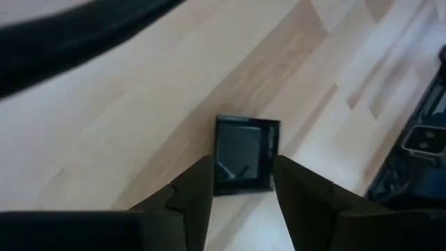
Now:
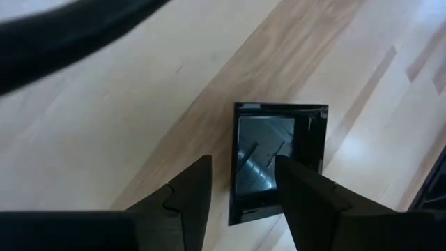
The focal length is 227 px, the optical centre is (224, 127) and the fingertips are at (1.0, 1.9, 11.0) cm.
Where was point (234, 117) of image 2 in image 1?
[215, 126]
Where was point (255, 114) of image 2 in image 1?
[231, 124]
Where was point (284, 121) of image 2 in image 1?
[252, 130]
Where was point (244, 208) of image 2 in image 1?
[223, 187]
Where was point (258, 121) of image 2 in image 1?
[233, 129]
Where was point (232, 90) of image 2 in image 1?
[214, 109]
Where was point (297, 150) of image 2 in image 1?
[262, 153]
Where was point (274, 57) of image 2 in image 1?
[244, 88]
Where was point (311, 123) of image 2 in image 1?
[271, 133]
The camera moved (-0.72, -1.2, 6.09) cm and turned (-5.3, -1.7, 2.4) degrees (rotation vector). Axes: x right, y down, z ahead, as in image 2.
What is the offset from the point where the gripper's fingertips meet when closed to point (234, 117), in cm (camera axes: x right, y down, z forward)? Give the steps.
Match in image 1: (215, 126)
Lens distortion: small
Corrected for the turn = (215, 126) rotated by (5.3, 1.7, -2.4) degrees = (221, 105)
Shift in x = 221 − 234 = -13 px
Pixels from centre = 221 − 224 = -3 px
Depth = (focal length × move right − pixels from centre × move ahead) ÷ shift = (227 × (-0.72) − (-3) × 6.09) ÷ (-13) = (-163.44 − (-18.27)) ÷ (-13) = -145.17 ÷ (-13) = 11.2 cm
Right of the camera = (x − centre x) × depth ÷ focal length = (234 − 224) × 11.2 ÷ 227 = 0.5 cm
Down from the camera = (y − centre y) × depth ÷ focal length = (117 − 127) × 11.2 ÷ 227 = -0.5 cm
Offset = (right, down, depth) − fingertips = (0.5, -0.5, 11.2) − (1.0, 1.9, 11.0) = (-0.5, -2.4, 0.2) cm
Between the fingers? no
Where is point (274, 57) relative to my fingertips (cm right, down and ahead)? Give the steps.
Match in image 1: (244, 88)
Lens distortion: small
Corrected for the turn = (244, 88) rotated by (5.3, 1.7, -2.4) degrees = (249, 65)
Shift in x = 249 − 274 = -25 px
Pixels from centre = 249 − 224 = 25 px
Depth = (focal length × move right − pixels from centre × move ahead) ÷ shift = (227 × (-0.72) − 25 × 6.09) ÷ (-25) = (-163.44 − 152.25) ÷ (-25) = -315.69 ÷ (-25) = 12.6 cm
Right of the camera = (x − centre x) × depth ÷ focal length = (274 − 224) × 12.6 ÷ 227 = 2.8 cm
Down from the camera = (y − centre y) × depth ÷ focal length = (57 − 127) × 12.6 ÷ 227 = -3.9 cm
Offset = (right, down, depth) − fingertips = (2.8, -3.9, 12.6) − (1.0, 1.9, 11.0) = (1.8, -5.8, 1.6) cm
Between the fingers? no
